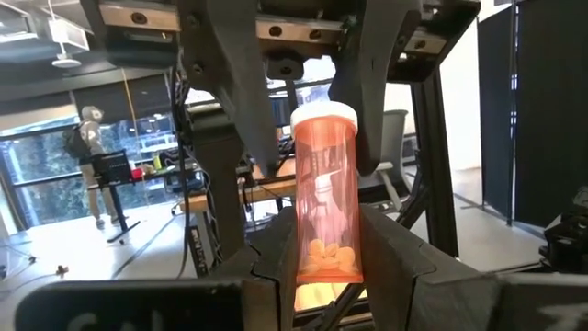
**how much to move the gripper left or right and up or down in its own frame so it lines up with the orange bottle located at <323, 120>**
Left by 0.1 cm, then up by 3.5 cm.

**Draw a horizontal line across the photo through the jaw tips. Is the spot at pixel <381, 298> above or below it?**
Below.

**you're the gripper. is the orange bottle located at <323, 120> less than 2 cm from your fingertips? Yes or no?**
No.

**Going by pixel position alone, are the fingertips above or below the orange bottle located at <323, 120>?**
Below.

